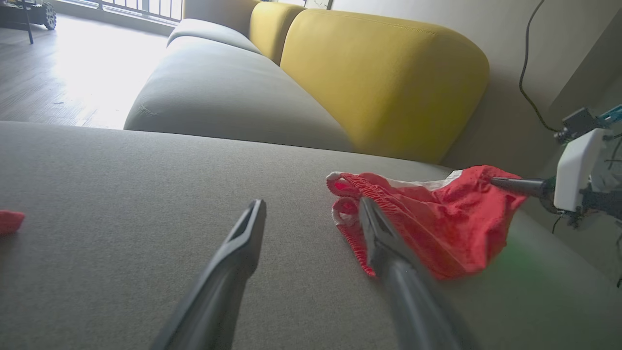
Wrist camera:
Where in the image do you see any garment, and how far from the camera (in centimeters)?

<437, 224>, 29.6 cm

